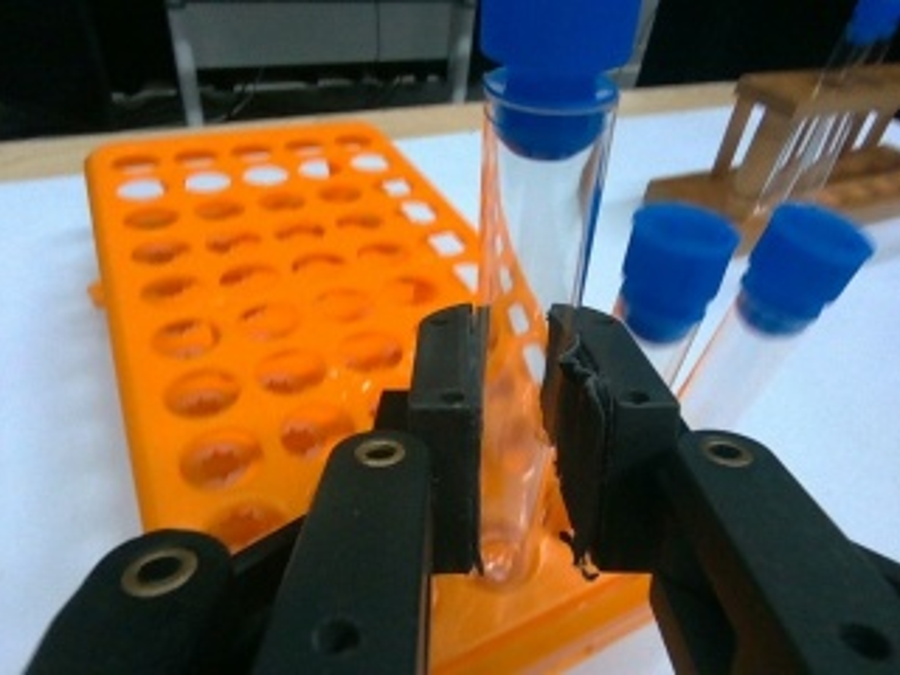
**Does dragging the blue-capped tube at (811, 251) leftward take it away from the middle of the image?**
No

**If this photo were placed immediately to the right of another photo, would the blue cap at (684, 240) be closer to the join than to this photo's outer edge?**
No

